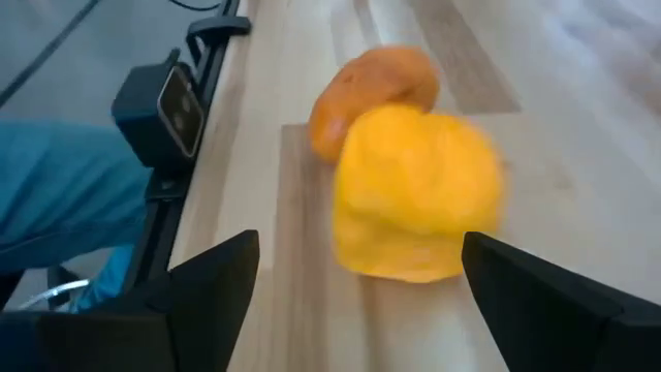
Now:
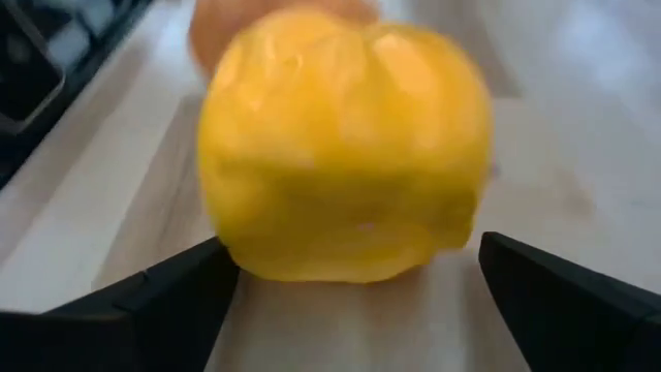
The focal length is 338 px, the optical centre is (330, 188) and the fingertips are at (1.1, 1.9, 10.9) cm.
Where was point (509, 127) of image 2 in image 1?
[511, 133]
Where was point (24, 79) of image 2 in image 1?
[188, 124]
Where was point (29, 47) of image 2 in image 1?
[189, 102]
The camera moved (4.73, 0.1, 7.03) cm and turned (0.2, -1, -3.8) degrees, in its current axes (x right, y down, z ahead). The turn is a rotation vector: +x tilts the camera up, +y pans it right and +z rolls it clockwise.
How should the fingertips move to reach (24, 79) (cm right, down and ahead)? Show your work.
Match in image 1: (188, 124)
Lens distortion: small
Corrected for the turn = (188, 124) rotated by (-0.2, 1, 3.8) degrees = (199, 117)
Disparity in x = 199 - 24 = 175 px
Pixels from centre = 199 - 330 = -131 px
Depth = (focal length × move right - pixels from centre × move ahead) / disparity = (338 × 4.73 - (-131) × 7.03) / 175 = (1598.74 - (-920.93)) / 175 = 2519.67 / 175 = 14.4 cm
Right of the camera ≈ -13.2 cm
Down from the camera ≈ -4.7 cm
From the fingertips = (right, down, depth) - fingertips = (-13.2, -4.7, 14.4) - (1.1, 1.9, 10.9) = (-14.3, -6.6, 3.5) cm
Between the fingers? no
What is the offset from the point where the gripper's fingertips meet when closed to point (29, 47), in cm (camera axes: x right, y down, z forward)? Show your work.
Match in image 1: (189, 102)
Lens distortion: small
Corrected for the turn = (189, 102) rotated by (-0.2, 1, 3.8) degrees = (202, 95)
Disparity in x = 202 - 29 = 173 px
Pixels from centre = 202 - 330 = -128 px
Depth = (focal length × move right - pixels from centre × move ahead) / disparity = (338 × 4.73 - (-128) × 7.03) / 173 = (1598.74 - (-899.84)) / 173 = 2498.58 / 173 = 14.4 cm
Right of the camera = (x - centre x) × depth / focal length = (29 - 330) × 14.4 / 338 = -12.8 cm
Down from the camera = (y - centre y) × depth / focal length = (47 - 188) × 14.4 / 338 = -6.0 cm
From the fingertips = (right, down, depth) - fingertips = (-12.8, -6.0, 14.4) - (1.1, 1.9, 10.9) = (-13.9, -7.9, 3.5) cm
Between the fingers? no
